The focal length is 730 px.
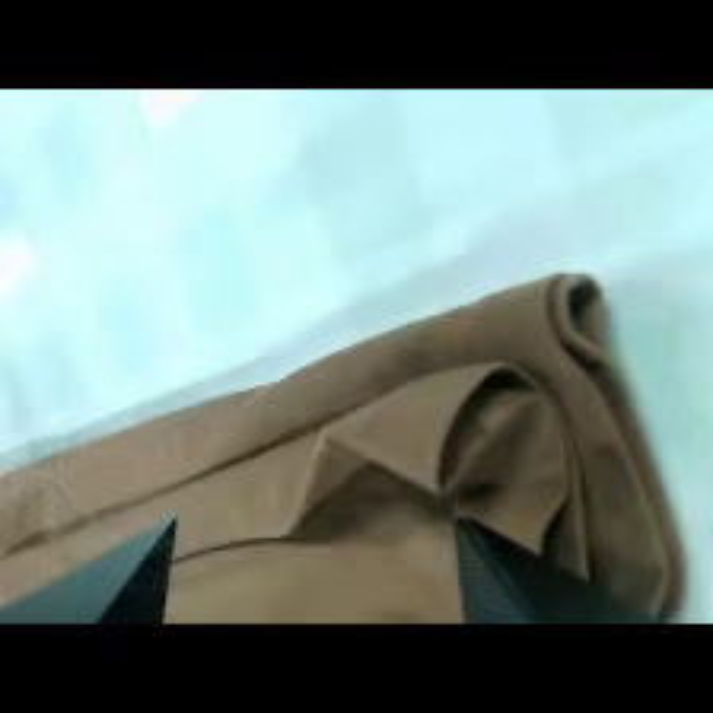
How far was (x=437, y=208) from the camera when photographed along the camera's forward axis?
7.71 inches

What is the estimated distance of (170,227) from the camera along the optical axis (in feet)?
0.935

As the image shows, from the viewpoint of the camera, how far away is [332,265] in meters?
0.229

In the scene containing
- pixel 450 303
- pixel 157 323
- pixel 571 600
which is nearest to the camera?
pixel 571 600

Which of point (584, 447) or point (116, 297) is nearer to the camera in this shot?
point (584, 447)

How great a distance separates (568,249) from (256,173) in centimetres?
11.2

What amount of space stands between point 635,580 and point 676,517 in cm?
1.8

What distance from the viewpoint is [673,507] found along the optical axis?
0.562ft

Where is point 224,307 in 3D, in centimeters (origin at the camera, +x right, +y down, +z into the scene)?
(-3.2, -3.4, 27.4)

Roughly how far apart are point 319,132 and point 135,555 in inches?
5.25

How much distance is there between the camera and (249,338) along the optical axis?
26.8cm

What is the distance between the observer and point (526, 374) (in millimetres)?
175

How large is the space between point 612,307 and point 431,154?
62 mm

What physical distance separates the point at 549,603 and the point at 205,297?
7.12 inches

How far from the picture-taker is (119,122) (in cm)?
29.0

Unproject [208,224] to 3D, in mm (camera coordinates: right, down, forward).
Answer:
(-37, -63, 267)

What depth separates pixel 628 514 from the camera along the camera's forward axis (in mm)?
172

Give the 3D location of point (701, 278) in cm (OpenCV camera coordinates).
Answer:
(8.2, -2.5, 15.4)

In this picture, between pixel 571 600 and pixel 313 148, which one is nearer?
pixel 571 600

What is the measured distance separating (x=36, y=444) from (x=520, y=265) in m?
0.340

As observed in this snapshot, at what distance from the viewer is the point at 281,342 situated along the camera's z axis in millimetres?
256

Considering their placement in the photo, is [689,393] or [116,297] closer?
[689,393]

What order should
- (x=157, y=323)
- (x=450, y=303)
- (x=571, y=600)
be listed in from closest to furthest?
(x=571, y=600) < (x=450, y=303) < (x=157, y=323)
